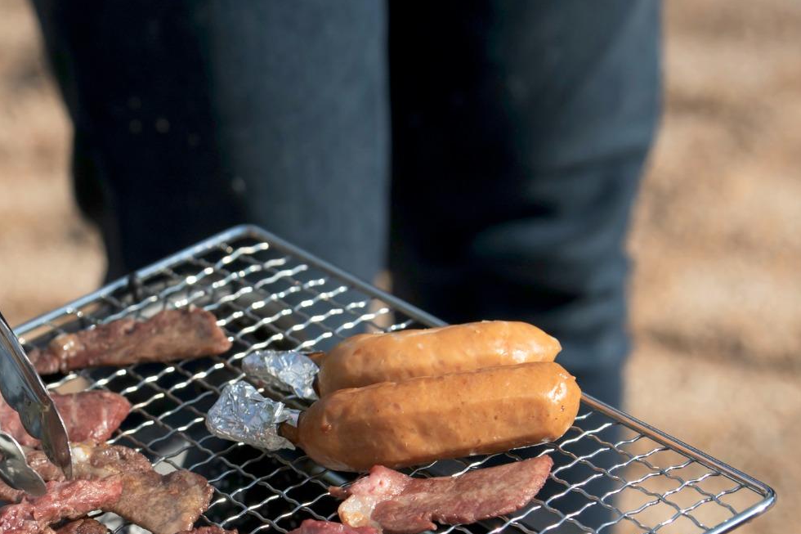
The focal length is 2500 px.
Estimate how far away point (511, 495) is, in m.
0.907
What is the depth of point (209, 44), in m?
1.217
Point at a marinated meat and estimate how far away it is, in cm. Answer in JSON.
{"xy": [440, 496], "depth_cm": 91.5}
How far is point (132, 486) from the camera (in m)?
0.944
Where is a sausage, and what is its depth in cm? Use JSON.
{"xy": [436, 416], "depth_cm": 92.4}
